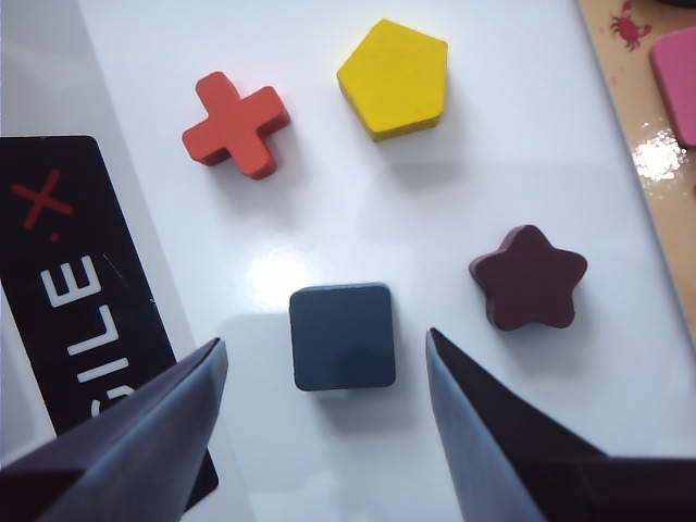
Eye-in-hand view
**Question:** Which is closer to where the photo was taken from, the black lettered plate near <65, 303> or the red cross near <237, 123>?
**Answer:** The red cross.

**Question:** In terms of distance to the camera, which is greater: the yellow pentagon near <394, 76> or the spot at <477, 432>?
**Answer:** The yellow pentagon near <394, 76>.

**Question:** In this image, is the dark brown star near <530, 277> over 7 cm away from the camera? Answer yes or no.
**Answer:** Yes.

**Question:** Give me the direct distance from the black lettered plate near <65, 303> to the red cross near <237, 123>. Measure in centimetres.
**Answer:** Roughly 12.3 cm.

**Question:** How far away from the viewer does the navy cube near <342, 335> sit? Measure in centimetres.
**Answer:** Roughly 15.9 cm.

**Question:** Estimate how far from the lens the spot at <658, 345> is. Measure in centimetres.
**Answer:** Roughly 16.3 cm.

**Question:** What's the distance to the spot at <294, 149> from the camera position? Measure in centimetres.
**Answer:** Roughly 17.1 cm.

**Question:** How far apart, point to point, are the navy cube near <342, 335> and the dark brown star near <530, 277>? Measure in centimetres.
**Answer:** Roughly 6.2 cm.

